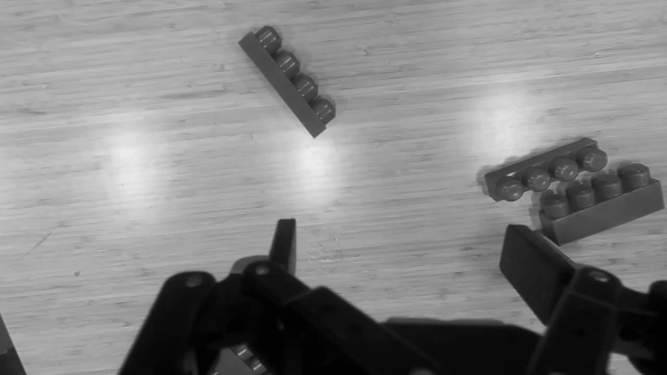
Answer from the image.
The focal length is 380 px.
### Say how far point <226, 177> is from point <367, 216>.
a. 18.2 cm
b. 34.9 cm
a

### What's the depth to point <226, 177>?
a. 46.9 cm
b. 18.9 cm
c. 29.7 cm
a

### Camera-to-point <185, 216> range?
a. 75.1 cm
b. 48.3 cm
b

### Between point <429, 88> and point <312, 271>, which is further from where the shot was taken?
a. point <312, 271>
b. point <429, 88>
a

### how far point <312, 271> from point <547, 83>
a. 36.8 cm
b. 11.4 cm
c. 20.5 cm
a

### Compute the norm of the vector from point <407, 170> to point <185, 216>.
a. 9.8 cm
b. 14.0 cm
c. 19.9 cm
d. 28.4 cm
d

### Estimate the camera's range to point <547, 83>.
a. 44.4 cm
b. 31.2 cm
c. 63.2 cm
a

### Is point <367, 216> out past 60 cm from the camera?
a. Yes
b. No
b

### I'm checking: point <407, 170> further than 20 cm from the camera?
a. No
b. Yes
b

